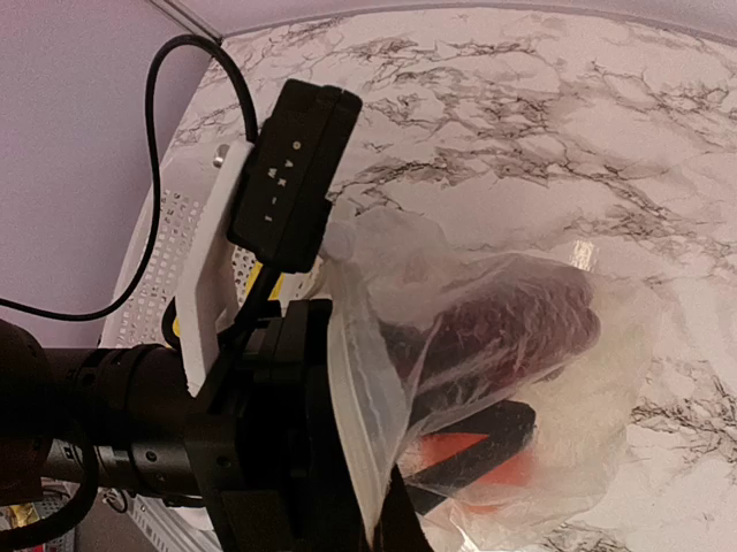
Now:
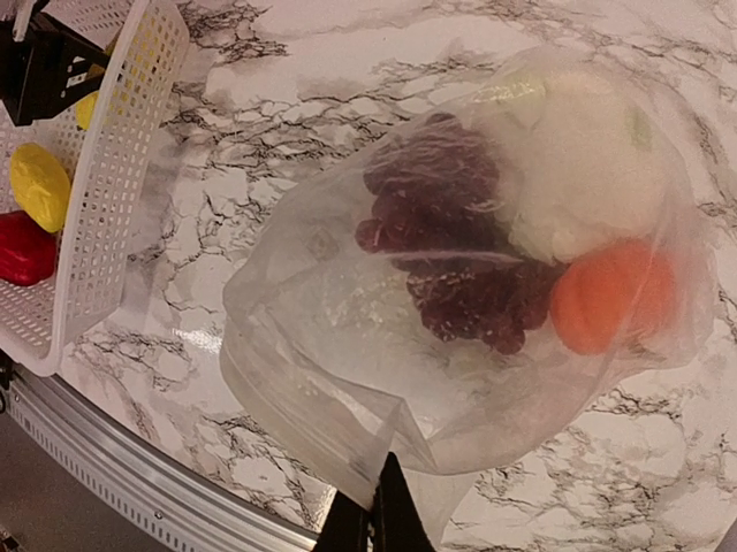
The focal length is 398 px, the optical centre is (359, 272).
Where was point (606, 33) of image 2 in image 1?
[726, 242]
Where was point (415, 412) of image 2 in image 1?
out of view
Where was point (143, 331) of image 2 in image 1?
hidden
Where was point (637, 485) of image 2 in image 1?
out of view
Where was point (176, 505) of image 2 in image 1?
out of view
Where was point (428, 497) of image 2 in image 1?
out of view
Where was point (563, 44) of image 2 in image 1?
[688, 261]
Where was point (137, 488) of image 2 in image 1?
out of view
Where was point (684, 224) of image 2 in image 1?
out of view
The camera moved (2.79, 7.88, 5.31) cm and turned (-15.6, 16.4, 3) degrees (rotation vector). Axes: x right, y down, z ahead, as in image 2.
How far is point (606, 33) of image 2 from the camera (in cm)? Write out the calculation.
Match in image 1: (726, 242)
Lens distortion: too large to triangulate
Depth by eye ≈ 23.1 cm
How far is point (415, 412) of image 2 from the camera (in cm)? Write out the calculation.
Match in image 1: out of view, so can't triangulate
Depth by eye ≈ 28.4 cm
